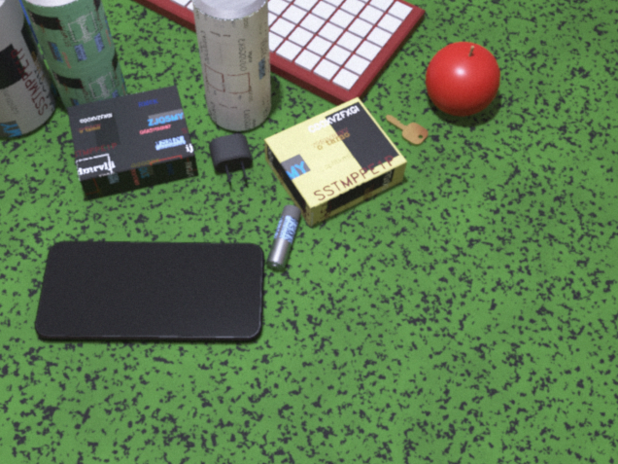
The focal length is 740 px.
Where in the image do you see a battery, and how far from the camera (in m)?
[284, 237], 0.554 m

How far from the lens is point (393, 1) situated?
26.44 inches

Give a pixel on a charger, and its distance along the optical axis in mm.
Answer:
(230, 154), 581 mm

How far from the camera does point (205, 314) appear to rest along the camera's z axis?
529 millimetres

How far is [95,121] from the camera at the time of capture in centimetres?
58.1

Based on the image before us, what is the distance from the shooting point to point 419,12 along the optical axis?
66.9 cm

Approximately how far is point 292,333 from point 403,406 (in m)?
0.09

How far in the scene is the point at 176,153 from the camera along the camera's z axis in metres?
0.57

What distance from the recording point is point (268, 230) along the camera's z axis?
0.57 m

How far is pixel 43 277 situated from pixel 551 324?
1.228ft

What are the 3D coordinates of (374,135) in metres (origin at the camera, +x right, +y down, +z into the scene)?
(0.051, -0.075, 0.583)

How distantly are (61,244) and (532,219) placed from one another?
362 mm

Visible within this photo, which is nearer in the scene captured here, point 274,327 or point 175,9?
point 274,327

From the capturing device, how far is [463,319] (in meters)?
0.54

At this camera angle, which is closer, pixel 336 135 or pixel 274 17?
pixel 336 135

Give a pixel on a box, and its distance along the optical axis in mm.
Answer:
(131,142), 572 mm

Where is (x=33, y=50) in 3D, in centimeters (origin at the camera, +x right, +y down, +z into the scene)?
(-20.8, -13.7, 56.2)

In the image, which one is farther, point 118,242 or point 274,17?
point 274,17

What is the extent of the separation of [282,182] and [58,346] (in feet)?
0.68

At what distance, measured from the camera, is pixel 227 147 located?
1.916 ft
